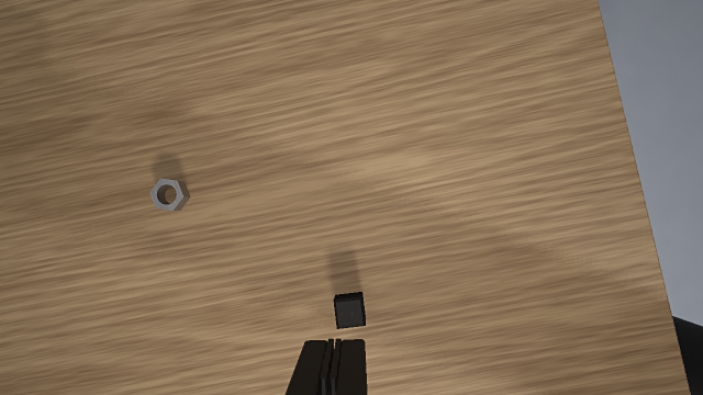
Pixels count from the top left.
Estimate the true distance between the nut at <160, 192> and the surface at <661, 226>.
approx. 1.238 m
Camera distance of the nut at <160, 192>?
approx. 0.257 m
Give me the range from the camera to the surface at <522, 325>.
approx. 0.250 m
Guess how far the surface at <103, 328> is from the lens.
approx. 0.262 m
So how far away from us is the surface at <271, 297> in this picture?
approx. 0.258 m
I want to know how far the cube at <349, 309> is from the camera.
approx. 0.238 m
